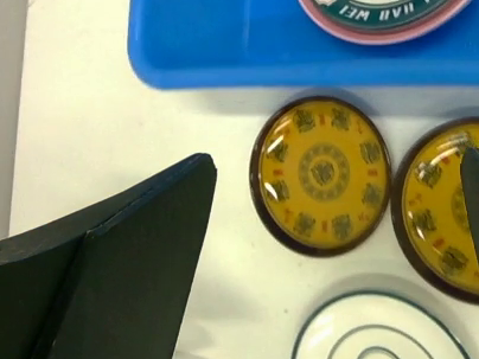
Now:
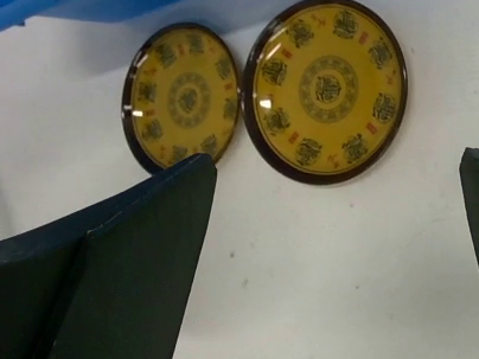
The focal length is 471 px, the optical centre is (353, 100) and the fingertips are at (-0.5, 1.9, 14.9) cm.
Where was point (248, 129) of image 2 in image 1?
[393, 223]
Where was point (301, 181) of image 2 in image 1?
[443, 290]
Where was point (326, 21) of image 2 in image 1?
out of view
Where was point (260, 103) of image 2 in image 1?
[408, 200]
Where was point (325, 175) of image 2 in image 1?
[470, 292]
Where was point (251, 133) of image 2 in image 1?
[397, 228]
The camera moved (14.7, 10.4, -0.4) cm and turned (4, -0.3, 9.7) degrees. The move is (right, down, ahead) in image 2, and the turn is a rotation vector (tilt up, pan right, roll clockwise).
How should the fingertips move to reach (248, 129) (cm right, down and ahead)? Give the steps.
Same point in image 1: (393, 223)
Lens distortion: small
With the camera's turn undone = (393, 223) rotated by (-4, 0.3, -9.7) degrees = (420, 250)
Parallax in x = 420 - 248 = 172 px
Pixels from centre = 420 - 353 = 67 px
Depth = (focal length * move right - pixels from centre * move ahead) / parallax = (471 * 14.7 - 67 * (-0.4)) / 172 = (6923.7 - (-26.8)) / 172 = 6950.5 / 172 = 40.4 cm
Right of the camera = (x - centre x) * depth / focal length = (248 - 353) * 40.4 / 471 = -9.0 cm
Down from the camera = (y - centre y) * depth / focal length = (129 - 100) * 40.4 / 471 = 2.5 cm
Offset = (right, down, depth) - fingertips = (-9.0, 2.5, 40.4) - (-0.5, 1.9, 14.9) = (-8.5, 0.6, 25.5) cm
If I closed now, would that point be between the fingertips? no
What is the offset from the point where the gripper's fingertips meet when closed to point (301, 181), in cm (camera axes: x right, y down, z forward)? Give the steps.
Same point in image 1: (443, 290)
Lens distortion: small
With the camera's turn undone = (443, 290) rotated by (-4, 0.3, -9.7) degrees = (483, 311)
Parallax in x = 483 - 301 = 182 px
Pixels from centre = 483 - 353 = 130 px
Depth = (focal length * move right - pixels from centre * move ahead) / parallax = (471 * 14.7 - 130 * (-0.4)) / 182 = (6923.7 - (-52)) / 182 = 6975.7 / 182 = 38.3 cm
Right of the camera = (x - centre x) * depth / focal length = (301 - 353) * 38.3 / 471 = -4.2 cm
Down from the camera = (y - centre y) * depth / focal length = (181 - 100) * 38.3 / 471 = 6.6 cm
Offset = (right, down, depth) - fingertips = (-4.2, 6.6, 38.3) - (-0.5, 1.9, 14.9) = (-3.7, 4.7, 23.4) cm
If I closed now, would that point be between the fingertips? no
